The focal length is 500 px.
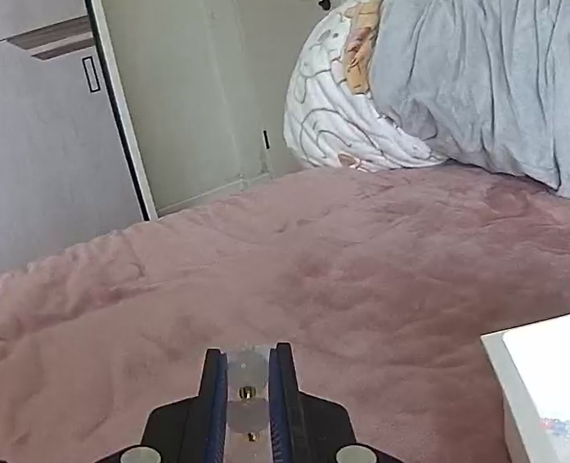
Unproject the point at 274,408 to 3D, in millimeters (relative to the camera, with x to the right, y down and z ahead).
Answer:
(-2, 37, 100)

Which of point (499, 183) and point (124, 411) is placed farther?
point (499, 183)

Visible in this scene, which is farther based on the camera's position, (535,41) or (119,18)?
(119,18)

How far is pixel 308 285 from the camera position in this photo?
2.148 feet

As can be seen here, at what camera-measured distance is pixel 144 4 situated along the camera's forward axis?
2.30 metres

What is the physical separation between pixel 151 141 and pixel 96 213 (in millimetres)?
705

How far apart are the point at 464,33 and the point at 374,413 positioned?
677 mm

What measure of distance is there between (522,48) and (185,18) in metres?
2.11

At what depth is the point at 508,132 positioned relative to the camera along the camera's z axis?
0.77 metres

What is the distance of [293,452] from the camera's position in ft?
0.28

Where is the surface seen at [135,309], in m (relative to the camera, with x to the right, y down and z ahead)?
(-0.197, 0.103, 0.639)

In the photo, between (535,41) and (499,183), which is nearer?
(535,41)

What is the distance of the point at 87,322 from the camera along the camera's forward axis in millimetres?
623

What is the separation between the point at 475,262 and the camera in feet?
2.06

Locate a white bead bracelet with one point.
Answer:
[250,459]

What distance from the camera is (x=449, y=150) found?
90.2 centimetres

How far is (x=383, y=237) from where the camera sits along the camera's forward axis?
2.420 feet

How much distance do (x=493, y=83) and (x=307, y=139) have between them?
1.406ft
